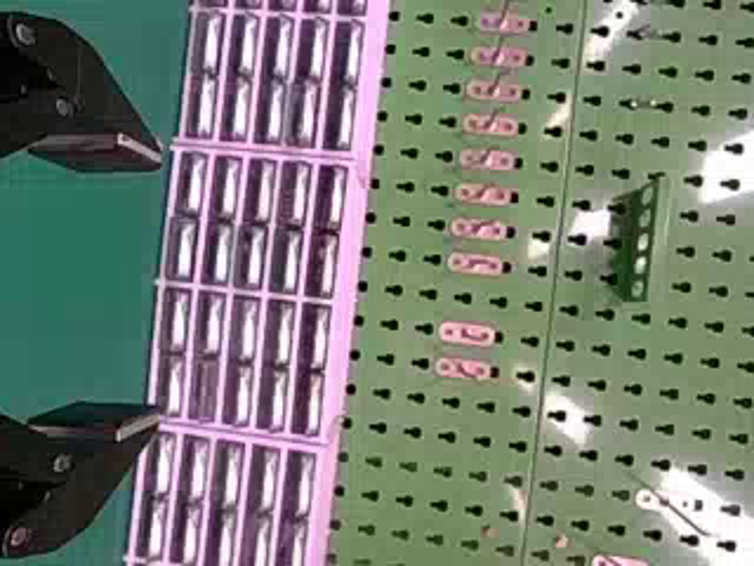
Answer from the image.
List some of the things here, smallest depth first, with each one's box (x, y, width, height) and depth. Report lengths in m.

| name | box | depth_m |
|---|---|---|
| metallic rectangular piece | [344, 21, 21, 64] | 0.582 |
| metallic rectangular piece | [271, 17, 24, 63] | 0.589 |
| metallic rectangular piece | [205, 224, 28, 61] | 0.592 |
| metallic rectangular piece | [196, 292, 30, 64] | 0.593 |
| metallic rectangular piece | [167, 219, 31, 62] | 0.593 |
| metallic rectangular piece | [191, 12, 33, 63] | 0.596 |
| metallic rectangular piece | [186, 75, 31, 64] | 0.596 |
| metallic rectangular piece | [163, 290, 28, 61] | 0.596 |
| metallic rectangular piece | [236, 14, 23, 64] | 0.596 |
| metallic rectangular piece | [177, 153, 30, 64] | 0.597 |
| green terminal block | [610, 175, 54, 127] | 0.688 |

